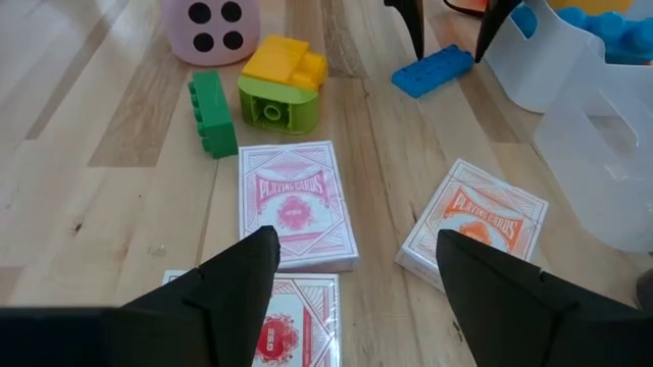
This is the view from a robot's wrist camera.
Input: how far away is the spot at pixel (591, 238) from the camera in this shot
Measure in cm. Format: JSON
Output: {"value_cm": 22.8}
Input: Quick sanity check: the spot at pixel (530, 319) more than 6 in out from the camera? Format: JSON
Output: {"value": false}
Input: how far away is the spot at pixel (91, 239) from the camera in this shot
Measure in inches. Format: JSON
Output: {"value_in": 7.8}
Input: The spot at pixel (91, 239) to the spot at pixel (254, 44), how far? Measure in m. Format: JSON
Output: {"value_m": 0.214}
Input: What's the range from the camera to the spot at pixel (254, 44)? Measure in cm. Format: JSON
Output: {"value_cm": 31.3}
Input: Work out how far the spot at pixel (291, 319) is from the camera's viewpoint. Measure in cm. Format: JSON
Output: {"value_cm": 16.1}
